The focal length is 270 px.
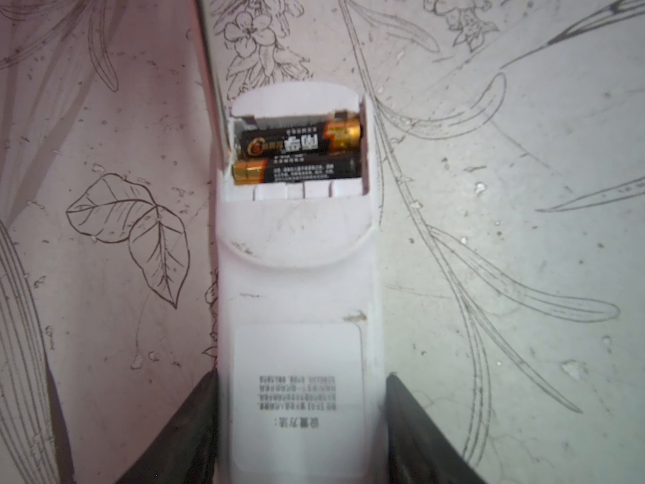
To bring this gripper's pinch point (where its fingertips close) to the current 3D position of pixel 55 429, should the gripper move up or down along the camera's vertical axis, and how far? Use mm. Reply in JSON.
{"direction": "down", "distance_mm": 23}

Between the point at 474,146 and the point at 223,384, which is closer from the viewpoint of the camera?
the point at 223,384

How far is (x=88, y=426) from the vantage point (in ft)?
0.338

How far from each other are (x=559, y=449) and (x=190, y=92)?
0.186 m

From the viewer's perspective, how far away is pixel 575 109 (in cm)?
10.8

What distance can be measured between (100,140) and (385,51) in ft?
0.426

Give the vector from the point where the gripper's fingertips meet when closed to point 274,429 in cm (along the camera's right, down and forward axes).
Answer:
(-0.6, 0.5, -1.1)

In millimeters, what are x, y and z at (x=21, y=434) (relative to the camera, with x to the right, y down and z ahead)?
(-124, 75, 104)

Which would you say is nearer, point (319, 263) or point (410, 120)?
point (319, 263)

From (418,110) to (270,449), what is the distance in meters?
0.123

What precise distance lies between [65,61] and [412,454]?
0.202 m

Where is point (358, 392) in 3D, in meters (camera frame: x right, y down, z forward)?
(0.011, 0.043, 0.085)

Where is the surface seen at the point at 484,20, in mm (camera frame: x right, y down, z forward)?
(64, -83, 112)

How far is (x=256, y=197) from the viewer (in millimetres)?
91

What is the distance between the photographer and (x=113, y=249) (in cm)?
10.9

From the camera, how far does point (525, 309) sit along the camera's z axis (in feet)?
0.334

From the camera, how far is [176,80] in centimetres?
11.6

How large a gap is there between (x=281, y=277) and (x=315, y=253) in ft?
0.044

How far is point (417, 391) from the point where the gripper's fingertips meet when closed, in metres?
0.042

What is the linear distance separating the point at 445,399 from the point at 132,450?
0.119 meters

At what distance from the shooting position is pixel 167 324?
106mm

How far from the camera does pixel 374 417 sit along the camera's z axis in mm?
85

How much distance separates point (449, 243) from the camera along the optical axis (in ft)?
0.343

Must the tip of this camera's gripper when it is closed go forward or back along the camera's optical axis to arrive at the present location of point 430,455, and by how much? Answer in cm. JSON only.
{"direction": "back", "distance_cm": 3.0}
